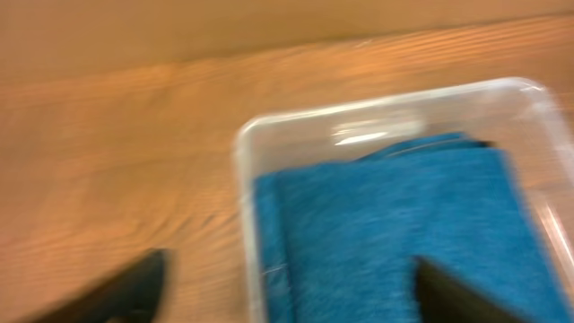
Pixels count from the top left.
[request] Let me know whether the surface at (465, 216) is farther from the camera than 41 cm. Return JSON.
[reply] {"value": false}
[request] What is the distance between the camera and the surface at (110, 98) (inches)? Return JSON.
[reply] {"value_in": 17.7}
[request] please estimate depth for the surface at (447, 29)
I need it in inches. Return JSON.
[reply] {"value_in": 17.7}
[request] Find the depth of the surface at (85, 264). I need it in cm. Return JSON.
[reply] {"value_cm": 36.6}
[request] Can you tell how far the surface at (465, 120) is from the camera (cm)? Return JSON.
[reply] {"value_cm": 30.1}
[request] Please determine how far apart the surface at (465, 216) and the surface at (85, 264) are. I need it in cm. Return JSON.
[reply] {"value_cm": 44.2}
